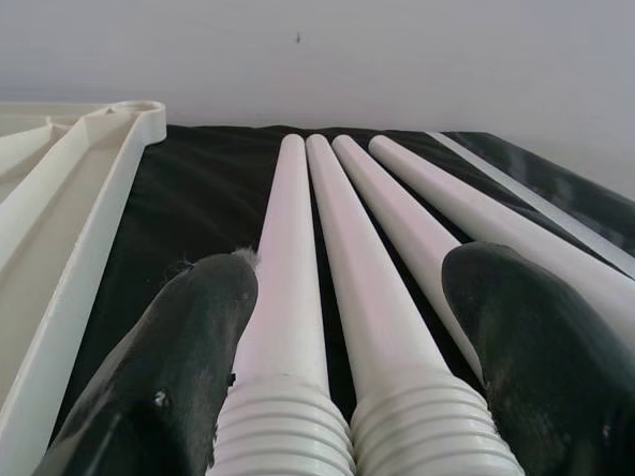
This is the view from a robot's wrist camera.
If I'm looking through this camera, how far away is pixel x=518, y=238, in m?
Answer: Approx. 0.279 m
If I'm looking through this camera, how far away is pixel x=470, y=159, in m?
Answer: Approx. 0.525 m
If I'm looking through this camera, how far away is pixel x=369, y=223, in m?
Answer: Approx. 0.294 m
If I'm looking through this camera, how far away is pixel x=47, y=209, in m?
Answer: Approx. 0.330 m
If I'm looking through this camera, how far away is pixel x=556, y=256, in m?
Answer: Approx. 0.254 m
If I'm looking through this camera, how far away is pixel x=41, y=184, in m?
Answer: Approx. 0.313 m
